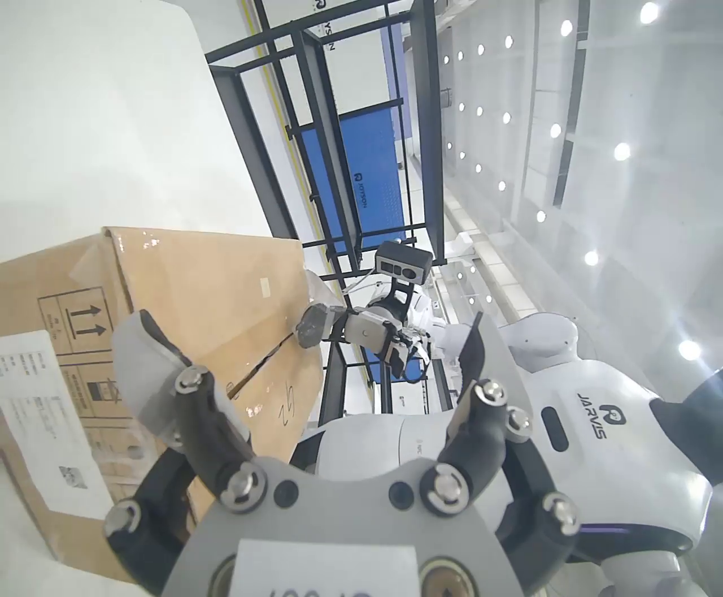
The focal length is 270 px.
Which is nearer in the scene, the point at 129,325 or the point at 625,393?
the point at 129,325

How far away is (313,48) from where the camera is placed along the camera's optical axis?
0.826 metres

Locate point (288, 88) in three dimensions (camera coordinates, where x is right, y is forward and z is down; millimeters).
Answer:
(-525, 2395, -1967)

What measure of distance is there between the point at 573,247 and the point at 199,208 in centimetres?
650.2

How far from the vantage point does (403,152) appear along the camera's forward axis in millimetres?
2696

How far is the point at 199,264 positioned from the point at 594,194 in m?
6.480

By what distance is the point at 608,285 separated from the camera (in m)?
4.453

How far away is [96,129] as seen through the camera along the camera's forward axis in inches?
10.47

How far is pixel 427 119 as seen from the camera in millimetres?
821

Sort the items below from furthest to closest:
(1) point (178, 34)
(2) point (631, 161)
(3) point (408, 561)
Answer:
(2) point (631, 161) > (1) point (178, 34) > (3) point (408, 561)

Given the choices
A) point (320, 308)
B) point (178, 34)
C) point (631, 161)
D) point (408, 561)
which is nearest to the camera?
point (408, 561)

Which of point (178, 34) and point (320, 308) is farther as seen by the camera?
point (178, 34)

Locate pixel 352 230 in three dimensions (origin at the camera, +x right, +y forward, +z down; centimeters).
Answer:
(3.0, 113.0, -30.4)

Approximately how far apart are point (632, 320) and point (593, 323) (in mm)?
525

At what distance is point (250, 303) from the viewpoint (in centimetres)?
24.5

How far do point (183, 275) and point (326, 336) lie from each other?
20.4 centimetres

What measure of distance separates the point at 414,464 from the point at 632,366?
19.399 ft

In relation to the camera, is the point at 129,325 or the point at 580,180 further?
the point at 580,180

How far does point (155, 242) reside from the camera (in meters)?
0.148

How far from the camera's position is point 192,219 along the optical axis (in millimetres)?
409

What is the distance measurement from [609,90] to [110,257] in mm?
6472

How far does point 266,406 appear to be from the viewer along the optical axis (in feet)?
0.827

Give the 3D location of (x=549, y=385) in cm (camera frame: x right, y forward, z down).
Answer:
(34.3, 44.1, 13.8)
